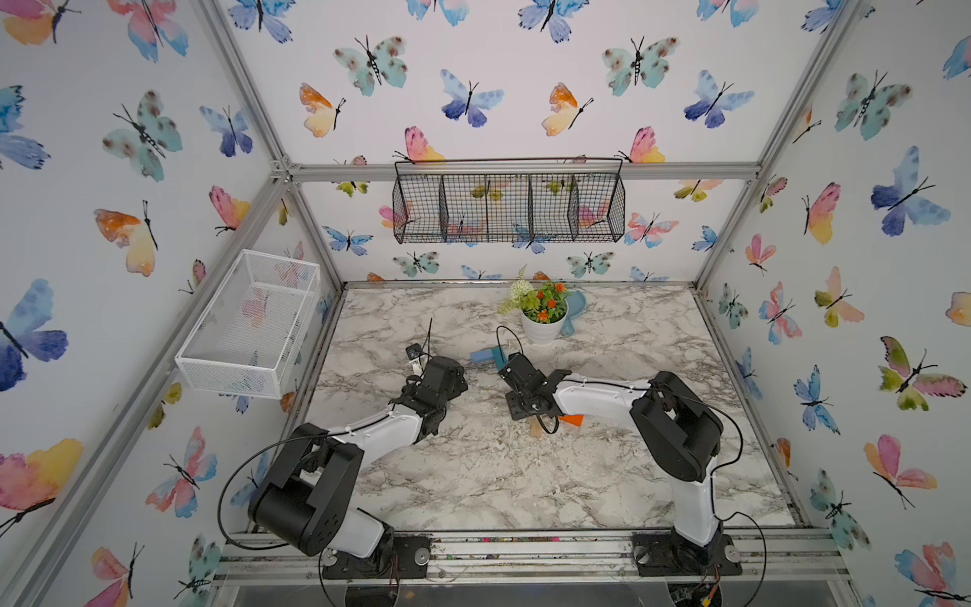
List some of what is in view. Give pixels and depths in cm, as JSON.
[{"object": "aluminium base rail", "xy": [475, 552], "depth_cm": 77.1}, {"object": "white pot with flowers", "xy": [544, 307], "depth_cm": 98.9}]
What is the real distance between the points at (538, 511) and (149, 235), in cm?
88.0
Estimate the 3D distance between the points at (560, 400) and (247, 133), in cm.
88.8
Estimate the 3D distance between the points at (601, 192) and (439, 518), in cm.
85.8
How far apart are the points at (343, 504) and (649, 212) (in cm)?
102.0
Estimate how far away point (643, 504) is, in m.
0.82
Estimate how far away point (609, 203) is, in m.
1.00
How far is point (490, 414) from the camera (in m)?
0.95
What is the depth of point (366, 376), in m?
1.02
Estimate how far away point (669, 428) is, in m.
0.51
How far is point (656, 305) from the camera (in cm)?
118.9
